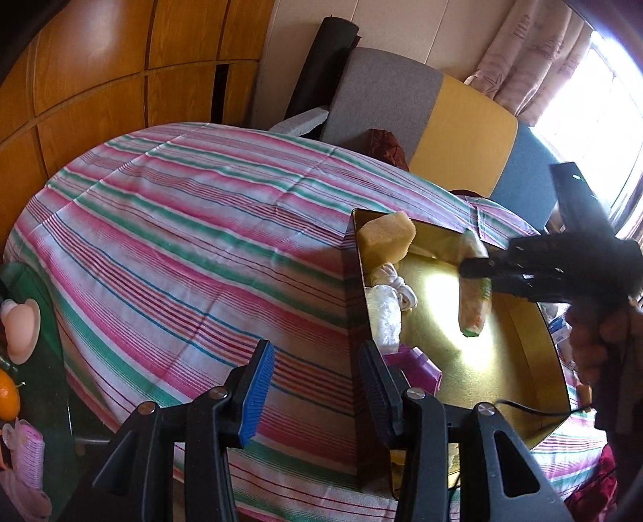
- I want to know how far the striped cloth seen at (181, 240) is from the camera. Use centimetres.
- 24.7 cm, roughly.
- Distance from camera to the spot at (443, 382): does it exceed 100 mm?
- yes
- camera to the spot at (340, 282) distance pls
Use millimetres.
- I'd say 260 mm.
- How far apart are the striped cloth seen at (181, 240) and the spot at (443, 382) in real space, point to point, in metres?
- It comes to 0.315 m.
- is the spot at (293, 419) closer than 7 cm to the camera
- no
